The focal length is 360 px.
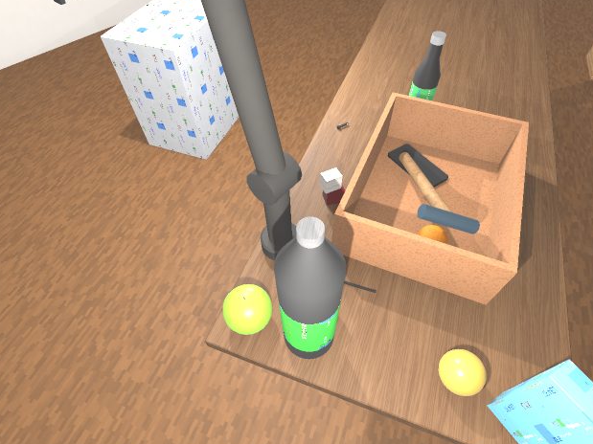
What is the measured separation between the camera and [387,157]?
0.877 metres

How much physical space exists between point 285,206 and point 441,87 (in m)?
0.740

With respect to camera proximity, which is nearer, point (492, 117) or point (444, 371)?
point (444, 371)

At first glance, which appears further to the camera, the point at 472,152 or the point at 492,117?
the point at 472,152

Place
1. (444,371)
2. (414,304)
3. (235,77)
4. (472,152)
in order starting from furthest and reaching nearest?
(472,152) → (414,304) → (444,371) → (235,77)

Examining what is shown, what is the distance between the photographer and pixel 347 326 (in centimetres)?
62.4

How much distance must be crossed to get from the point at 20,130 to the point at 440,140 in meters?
2.418

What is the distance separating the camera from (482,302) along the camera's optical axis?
0.641 m

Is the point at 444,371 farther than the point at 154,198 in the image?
No

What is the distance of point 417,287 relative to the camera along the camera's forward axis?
2.185 feet

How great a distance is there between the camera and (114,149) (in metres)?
2.037

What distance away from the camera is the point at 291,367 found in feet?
1.917

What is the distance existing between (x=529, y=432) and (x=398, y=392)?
176 mm

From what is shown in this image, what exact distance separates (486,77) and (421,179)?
601 mm

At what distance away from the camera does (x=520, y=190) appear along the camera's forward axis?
647 millimetres

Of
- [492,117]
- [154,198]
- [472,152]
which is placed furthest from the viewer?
[154,198]

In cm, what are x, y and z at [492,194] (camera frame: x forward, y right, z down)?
(79.6, 44.2, -6.1)

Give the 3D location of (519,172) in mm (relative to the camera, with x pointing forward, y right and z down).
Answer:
(674, 426, -94)

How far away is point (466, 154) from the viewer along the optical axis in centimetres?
87.2

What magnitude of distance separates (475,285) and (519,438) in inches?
8.95

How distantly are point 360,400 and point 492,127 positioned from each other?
644 millimetres

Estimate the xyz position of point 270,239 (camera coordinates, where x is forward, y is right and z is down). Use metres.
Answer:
(0.687, -0.050, 0.034)

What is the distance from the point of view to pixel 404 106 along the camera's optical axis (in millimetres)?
844
